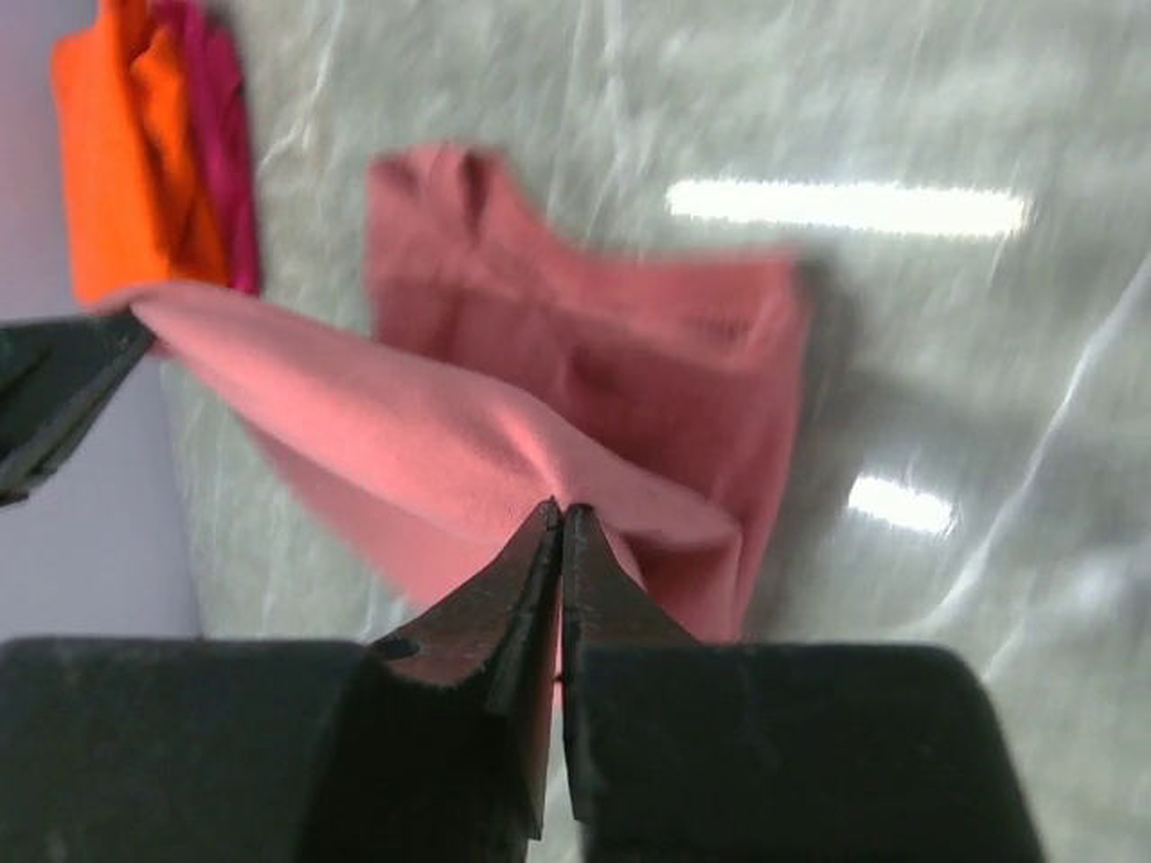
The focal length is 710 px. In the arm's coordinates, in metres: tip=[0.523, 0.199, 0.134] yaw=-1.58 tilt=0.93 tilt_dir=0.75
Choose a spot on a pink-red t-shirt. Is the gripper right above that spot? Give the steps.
Pink-red t-shirt: pixel (594, 351)
Going straight down, the gripper lands at: (819, 417)
Error right in the picture ~ -0.088 m
Error up in the picture ~ 0.014 m
Picture right, in the arm's axes = (cos(yaw), sin(yaw)) = (cos(-1.58), sin(-1.58)) = (-0.009, -1.000)
Picture up, in the arm's axes = (-sin(yaw), cos(yaw)) = (1.000, -0.009)
Move = error right * picture right + error up * picture up = -0.088 * (-0.009, -1.000) + 0.014 * (1.000, -0.009) = (0.015, 0.088) m
New position = tip + move = (0.523, 0.199) + (0.015, 0.088) = (0.538, 0.287) m
Length of the move = sqrt(0.015**2 + 0.088**2) = 0.089 m
Lined up (within 0.02 m)? 0.089 >= 0.02, so no
